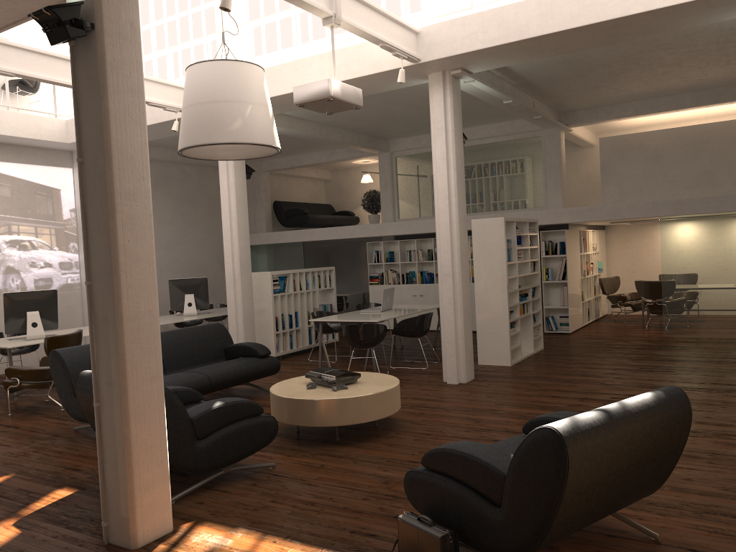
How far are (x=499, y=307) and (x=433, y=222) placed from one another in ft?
17.1

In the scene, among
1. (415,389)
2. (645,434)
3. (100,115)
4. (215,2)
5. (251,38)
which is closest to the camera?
(645,434)

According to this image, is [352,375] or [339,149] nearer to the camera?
[352,375]

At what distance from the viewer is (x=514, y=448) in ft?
16.3

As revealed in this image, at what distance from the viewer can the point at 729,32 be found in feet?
32.8

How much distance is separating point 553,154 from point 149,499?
43.2 ft

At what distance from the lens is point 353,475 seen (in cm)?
628

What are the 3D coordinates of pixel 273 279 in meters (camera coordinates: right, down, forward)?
(-2.02, 0.07, 13.59)

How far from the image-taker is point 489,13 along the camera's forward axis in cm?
892

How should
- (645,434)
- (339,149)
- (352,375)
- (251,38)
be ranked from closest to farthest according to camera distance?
1. (645,434)
2. (352,375)
3. (251,38)
4. (339,149)

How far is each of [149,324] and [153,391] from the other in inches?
21.0

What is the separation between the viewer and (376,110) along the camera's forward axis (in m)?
14.1

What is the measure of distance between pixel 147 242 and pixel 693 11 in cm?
724

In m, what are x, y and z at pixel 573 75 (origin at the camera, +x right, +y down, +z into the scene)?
(3.87, -3.79, 12.02)

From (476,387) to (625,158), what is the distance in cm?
831

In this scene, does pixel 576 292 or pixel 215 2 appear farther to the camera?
pixel 576 292

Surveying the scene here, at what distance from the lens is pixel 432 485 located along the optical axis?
14.7 ft

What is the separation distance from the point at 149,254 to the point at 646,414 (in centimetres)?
380

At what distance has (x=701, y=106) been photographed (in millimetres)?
13888

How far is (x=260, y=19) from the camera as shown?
1122 cm

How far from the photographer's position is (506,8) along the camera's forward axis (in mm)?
8794

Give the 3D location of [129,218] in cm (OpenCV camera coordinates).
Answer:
(-184, -44, 491)

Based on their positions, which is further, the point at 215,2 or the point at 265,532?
the point at 215,2
